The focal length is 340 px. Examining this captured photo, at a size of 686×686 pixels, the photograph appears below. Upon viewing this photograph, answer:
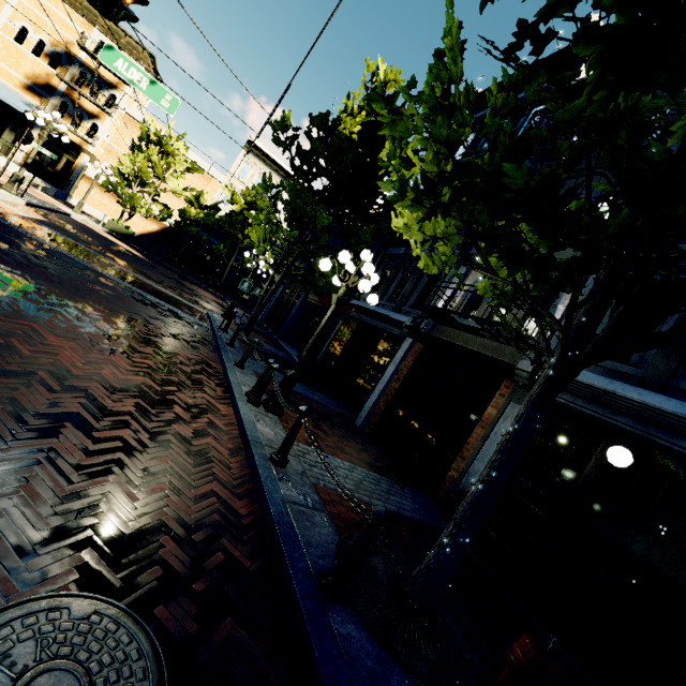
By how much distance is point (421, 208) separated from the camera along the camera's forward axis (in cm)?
366

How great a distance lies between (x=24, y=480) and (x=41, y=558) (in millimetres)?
706

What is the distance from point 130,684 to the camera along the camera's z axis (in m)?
1.73

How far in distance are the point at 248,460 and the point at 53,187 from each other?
28.9 m

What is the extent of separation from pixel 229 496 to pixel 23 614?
6.51ft

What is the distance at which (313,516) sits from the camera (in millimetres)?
3979

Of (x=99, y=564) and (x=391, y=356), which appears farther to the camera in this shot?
(x=391, y=356)

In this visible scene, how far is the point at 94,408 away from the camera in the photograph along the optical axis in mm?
3740

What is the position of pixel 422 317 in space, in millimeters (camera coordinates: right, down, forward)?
(2530, -798, 10867)

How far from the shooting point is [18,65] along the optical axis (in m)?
22.7

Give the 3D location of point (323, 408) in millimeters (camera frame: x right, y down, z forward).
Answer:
(-565, 1877, 9766)

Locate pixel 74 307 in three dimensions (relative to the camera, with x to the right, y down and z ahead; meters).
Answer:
(-4.92, -0.66, 6.29)

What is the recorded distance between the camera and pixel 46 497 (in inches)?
95.7

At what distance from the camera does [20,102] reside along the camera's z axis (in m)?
22.5

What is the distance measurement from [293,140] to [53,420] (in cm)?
1365

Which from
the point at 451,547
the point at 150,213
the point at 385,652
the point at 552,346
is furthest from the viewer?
the point at 150,213

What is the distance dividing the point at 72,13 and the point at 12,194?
19.7m

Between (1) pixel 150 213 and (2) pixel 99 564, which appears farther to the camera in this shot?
(1) pixel 150 213

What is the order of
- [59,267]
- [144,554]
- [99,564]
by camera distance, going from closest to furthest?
[99,564] < [144,554] < [59,267]

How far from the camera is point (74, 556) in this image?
216cm

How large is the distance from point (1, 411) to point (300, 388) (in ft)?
25.6

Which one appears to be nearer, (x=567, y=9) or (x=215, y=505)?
(x=567, y=9)

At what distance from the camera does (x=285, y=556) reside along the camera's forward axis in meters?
3.05
